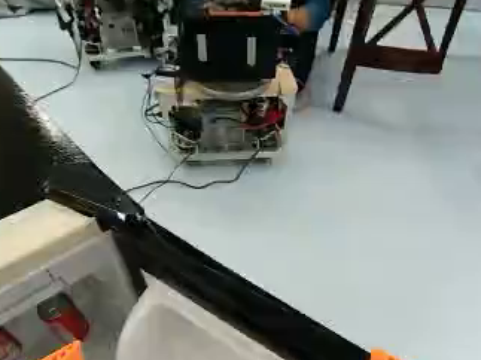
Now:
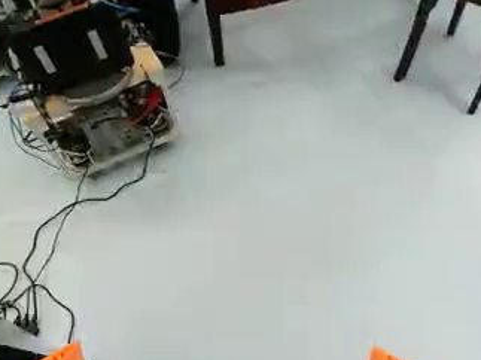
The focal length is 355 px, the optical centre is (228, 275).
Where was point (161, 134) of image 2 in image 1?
[267, 149]
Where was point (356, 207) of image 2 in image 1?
[431, 280]
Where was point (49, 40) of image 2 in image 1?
[213, 33]
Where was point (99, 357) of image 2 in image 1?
hidden
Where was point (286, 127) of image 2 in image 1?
[384, 184]
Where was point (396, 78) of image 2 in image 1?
out of view
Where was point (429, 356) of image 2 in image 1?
out of view
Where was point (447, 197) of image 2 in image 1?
out of view
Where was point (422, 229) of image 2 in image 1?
out of view
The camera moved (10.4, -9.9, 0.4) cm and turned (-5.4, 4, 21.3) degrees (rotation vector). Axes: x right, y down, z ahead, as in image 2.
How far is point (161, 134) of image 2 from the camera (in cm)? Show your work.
Match in image 1: (267, 149)
Lens distortion: small
Corrected for the turn = (267, 149) rotated by (5.4, -4, -21.3) degrees = (187, 109)
Parallax in x = 187 - 161 = 26 px
Pixels from centre = 187 - 228 = -41 px
Depth = (focal length * move right - pixels from centre * move ahead) / parallax = (355 * 10.4 - (-41) * 0.4) / 26 = (3692 - (-16.4)) / 26 = 3708.4 / 26 = 142.6 cm
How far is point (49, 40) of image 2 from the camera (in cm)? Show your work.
Match in image 1: (213, 33)
Lens distortion: small
Corrected for the turn = (213, 33) rotated by (5.4, -4, -21.3) degrees = (85, 6)
Parallax in x = 85 - 49 = 36 px
Pixels from centre = 85 - 228 = -143 px
Depth = (focal length * move right - pixels from centre * move ahead) / parallax = (355 * 10.4 - (-143) * 0.4) / 36 = (3692 - (-57.2)) / 36 = 3749.2 / 36 = 104.1 cm
